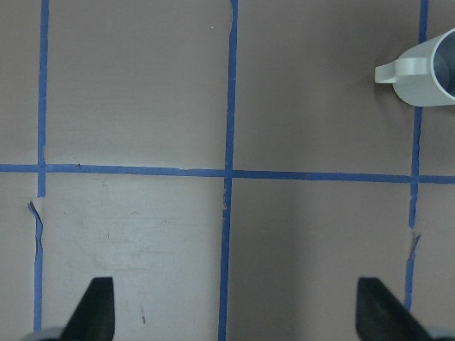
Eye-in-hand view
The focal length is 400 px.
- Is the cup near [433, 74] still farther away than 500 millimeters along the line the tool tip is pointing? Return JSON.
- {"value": false}
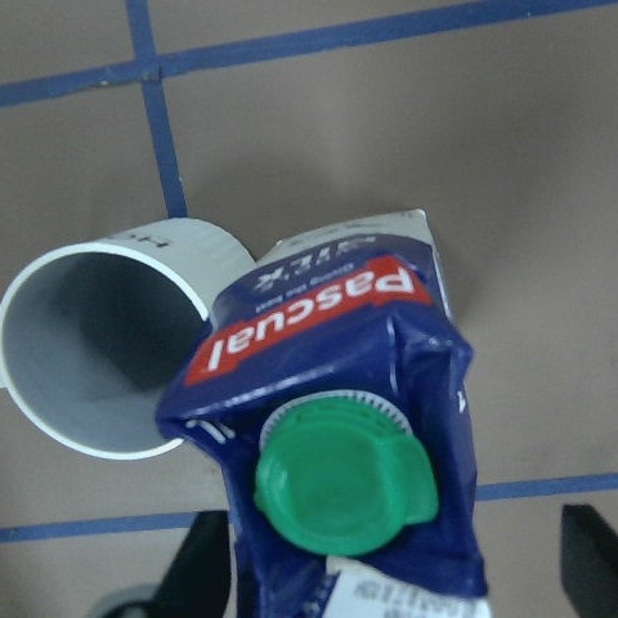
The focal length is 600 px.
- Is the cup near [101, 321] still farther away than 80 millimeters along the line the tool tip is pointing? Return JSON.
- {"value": true}
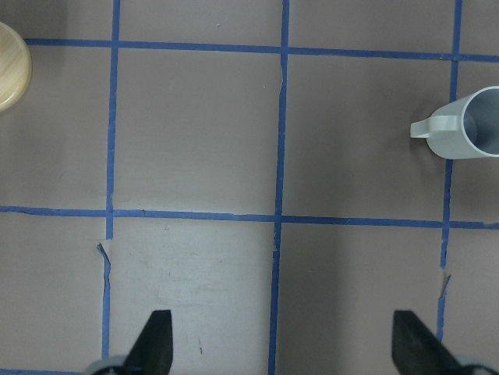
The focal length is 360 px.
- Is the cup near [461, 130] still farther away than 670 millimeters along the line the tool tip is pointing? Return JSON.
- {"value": false}
